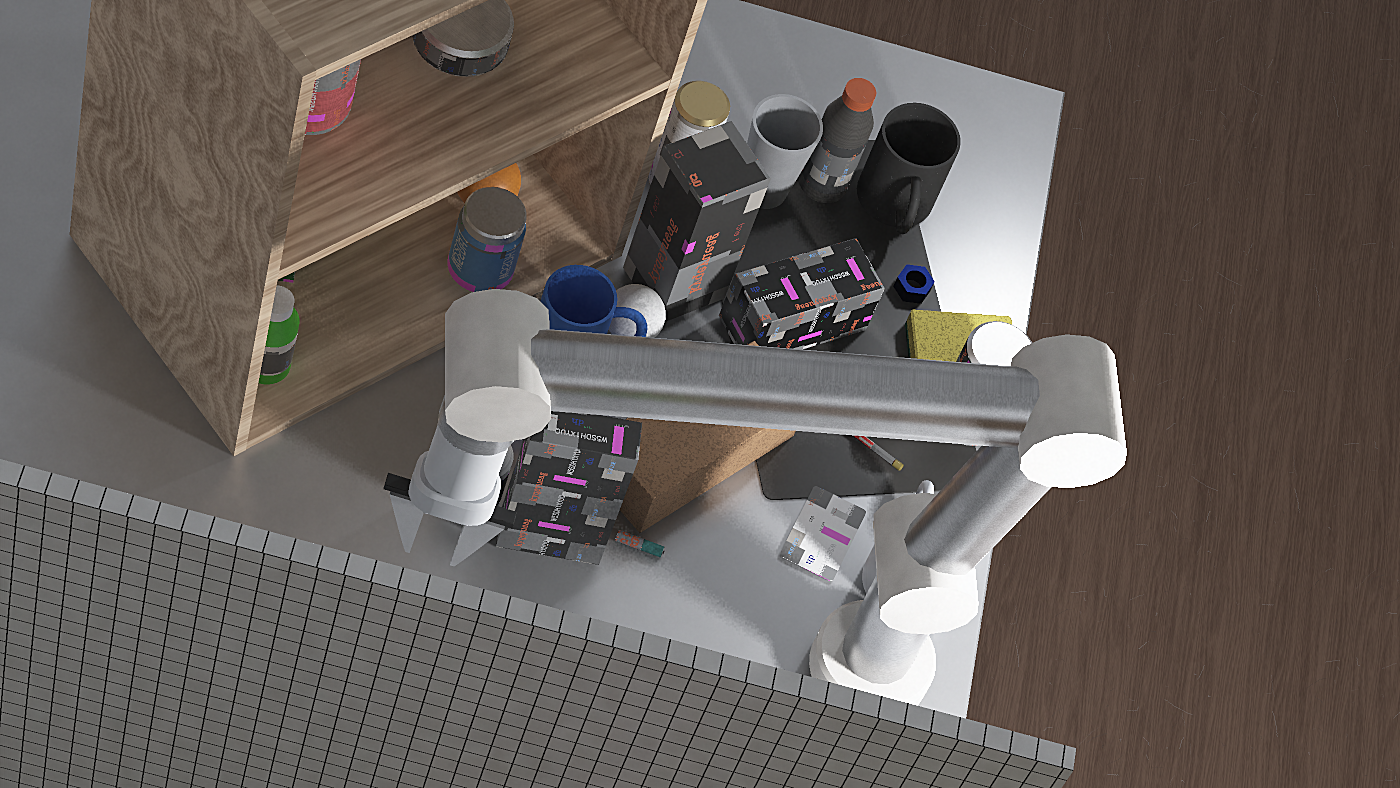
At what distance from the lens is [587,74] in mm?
2966

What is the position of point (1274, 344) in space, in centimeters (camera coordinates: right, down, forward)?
(72.5, -6.2, 428.5)

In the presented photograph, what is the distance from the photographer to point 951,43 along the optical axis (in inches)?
174.70

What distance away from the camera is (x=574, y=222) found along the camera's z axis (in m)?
3.219

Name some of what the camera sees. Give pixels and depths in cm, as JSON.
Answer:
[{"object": "bottle", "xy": [840, 143], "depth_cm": 322.6}, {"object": "box", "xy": [803, 298], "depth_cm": 314.9}]

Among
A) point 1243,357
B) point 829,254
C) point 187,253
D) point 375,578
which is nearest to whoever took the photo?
point 375,578

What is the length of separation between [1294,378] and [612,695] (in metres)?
1.854

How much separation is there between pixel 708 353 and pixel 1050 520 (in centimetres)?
148.6

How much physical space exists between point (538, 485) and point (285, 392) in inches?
10.77

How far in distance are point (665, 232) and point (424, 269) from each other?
231mm

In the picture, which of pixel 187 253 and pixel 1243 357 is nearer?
pixel 187 253

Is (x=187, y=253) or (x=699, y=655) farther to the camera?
(x=187, y=253)

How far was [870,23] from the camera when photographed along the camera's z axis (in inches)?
174.28

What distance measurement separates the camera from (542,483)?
2.932 m

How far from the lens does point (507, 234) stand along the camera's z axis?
3.080 metres

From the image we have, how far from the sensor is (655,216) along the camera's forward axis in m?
3.117

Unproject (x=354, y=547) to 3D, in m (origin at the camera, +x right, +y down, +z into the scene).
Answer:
(-0.305, 0.136, 2.999)

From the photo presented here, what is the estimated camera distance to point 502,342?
8.679 ft
